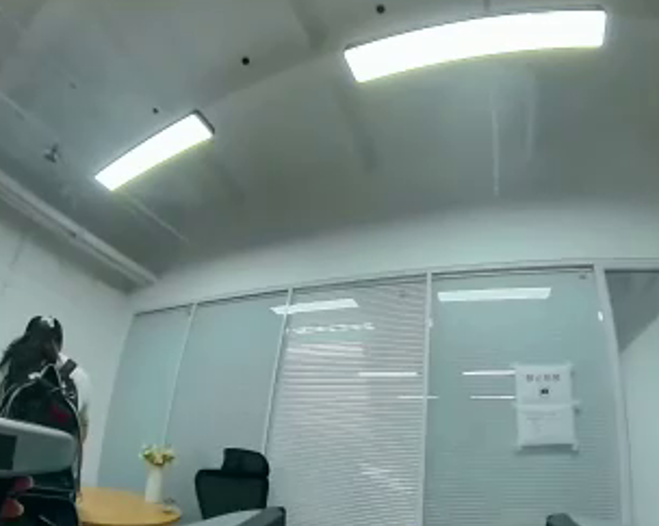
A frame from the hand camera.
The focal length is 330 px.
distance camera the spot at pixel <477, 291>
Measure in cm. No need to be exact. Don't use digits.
One hundred eighty-eight centimetres
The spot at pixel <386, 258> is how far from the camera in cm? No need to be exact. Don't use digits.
Two hundred thirty-two centimetres
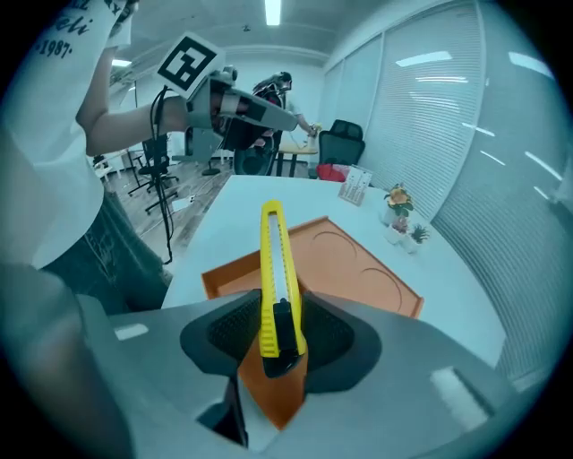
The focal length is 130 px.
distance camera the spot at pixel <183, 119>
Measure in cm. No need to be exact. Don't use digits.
Eleven centimetres
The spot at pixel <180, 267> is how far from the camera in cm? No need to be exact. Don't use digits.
Twenty-three centimetres
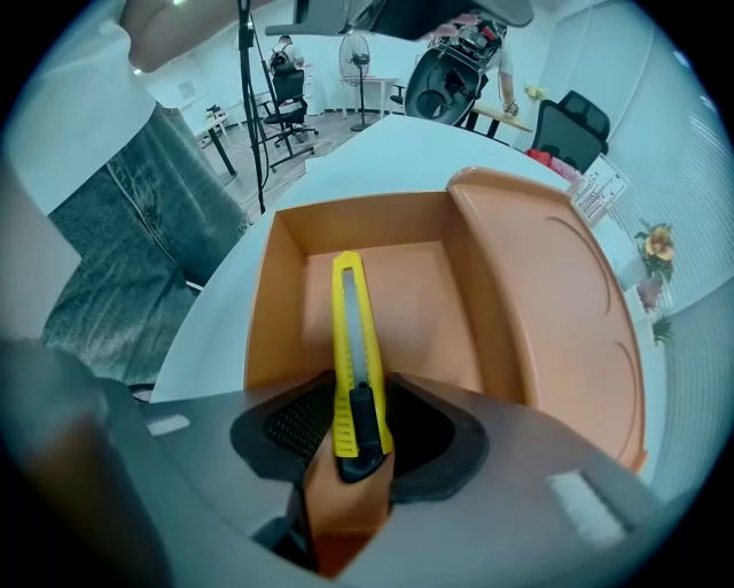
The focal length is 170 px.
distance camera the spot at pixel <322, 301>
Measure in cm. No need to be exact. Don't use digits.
Fourteen centimetres
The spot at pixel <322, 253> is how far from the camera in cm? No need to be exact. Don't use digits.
Sixteen centimetres
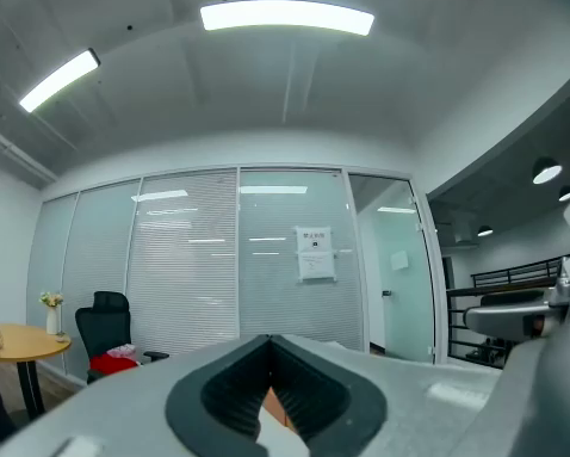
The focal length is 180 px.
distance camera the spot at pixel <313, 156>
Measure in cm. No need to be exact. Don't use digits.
One hundred eighty-five centimetres
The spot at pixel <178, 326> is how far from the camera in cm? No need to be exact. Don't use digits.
One hundred nineteen centimetres
